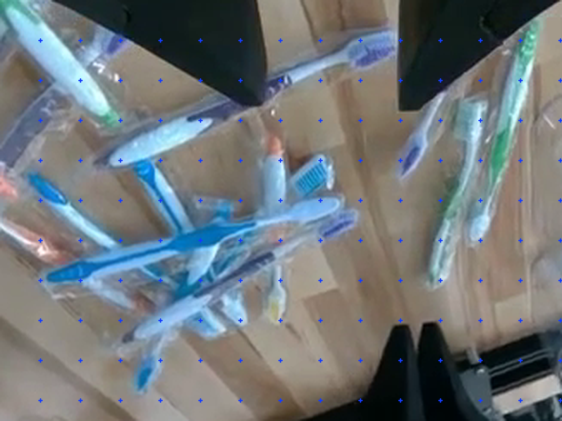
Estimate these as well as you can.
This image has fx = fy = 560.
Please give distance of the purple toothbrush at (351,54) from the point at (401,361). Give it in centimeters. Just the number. 18.1
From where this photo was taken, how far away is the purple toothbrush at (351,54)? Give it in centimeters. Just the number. 30.8
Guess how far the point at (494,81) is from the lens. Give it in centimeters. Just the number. 33.9
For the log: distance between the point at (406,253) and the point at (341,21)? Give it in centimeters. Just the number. 21.7
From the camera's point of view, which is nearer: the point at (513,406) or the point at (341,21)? point at (341,21)
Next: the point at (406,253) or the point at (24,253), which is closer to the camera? point at (24,253)
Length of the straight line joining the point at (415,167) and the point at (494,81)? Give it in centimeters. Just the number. 7.7
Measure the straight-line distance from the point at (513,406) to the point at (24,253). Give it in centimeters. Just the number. 60.4
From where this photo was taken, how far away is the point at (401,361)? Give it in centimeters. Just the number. 32.7
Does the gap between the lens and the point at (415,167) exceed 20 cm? yes
